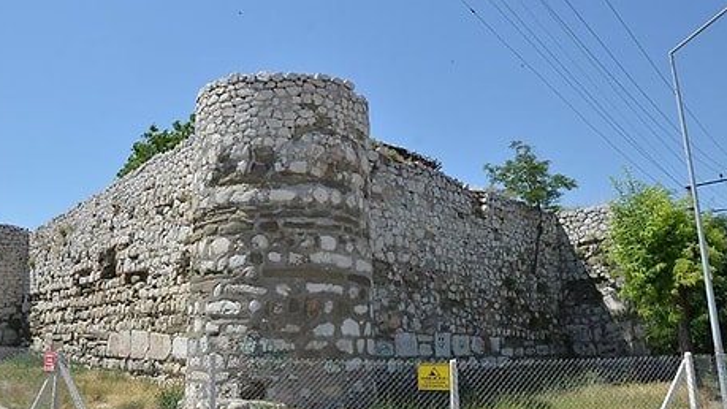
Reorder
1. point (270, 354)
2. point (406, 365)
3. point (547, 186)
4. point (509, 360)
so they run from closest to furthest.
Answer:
point (270, 354) → point (406, 365) → point (509, 360) → point (547, 186)

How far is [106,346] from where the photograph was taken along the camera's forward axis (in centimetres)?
1692

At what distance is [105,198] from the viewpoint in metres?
18.9

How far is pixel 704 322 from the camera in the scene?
647 inches

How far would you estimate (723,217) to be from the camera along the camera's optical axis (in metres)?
17.7

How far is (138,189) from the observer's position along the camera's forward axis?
17007 mm

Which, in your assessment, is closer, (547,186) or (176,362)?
(176,362)

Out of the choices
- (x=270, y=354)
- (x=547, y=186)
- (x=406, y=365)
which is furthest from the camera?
(x=547, y=186)

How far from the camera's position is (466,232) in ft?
57.8

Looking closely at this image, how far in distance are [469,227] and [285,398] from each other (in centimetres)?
878

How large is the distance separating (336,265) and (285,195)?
156 cm

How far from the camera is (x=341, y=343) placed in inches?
445

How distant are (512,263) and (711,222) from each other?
5.38 m

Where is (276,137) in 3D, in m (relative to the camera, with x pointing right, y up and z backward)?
(-1.61, 1.24, -11.87)

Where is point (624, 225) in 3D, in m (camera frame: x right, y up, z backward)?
(6.87, -0.56, -17.03)

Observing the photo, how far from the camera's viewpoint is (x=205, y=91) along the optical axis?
12725 mm

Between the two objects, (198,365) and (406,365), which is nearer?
(198,365)

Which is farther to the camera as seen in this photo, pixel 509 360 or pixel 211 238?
pixel 509 360

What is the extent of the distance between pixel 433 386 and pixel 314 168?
17.3ft

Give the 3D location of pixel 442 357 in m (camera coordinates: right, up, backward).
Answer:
(1.90, -3.67, -15.43)

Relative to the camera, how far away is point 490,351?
17531mm

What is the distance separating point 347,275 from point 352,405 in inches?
89.9

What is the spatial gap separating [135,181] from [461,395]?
1025 centimetres
